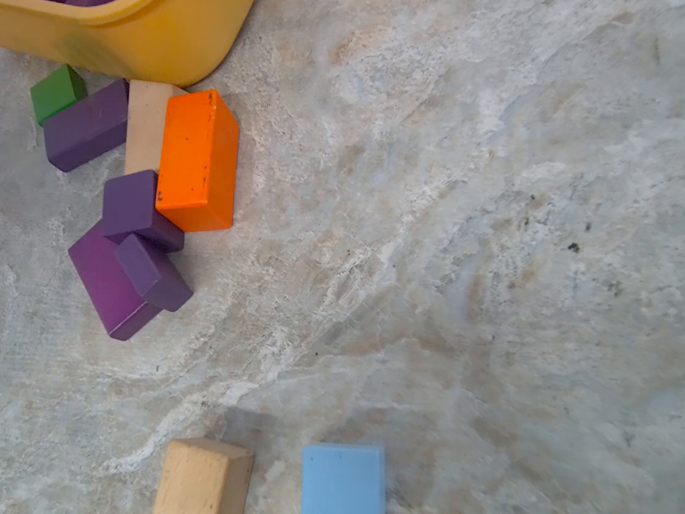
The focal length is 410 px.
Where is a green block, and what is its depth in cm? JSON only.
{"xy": [58, 93], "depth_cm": 28.6}
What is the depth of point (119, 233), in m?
0.229
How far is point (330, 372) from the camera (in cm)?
21.6
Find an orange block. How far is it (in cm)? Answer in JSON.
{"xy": [197, 162], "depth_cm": 22.4}
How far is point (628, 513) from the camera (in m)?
0.174
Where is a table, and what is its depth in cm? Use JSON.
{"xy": [574, 203], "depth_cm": 20.3}
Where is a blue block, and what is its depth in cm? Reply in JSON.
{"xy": [342, 495], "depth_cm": 17.6}
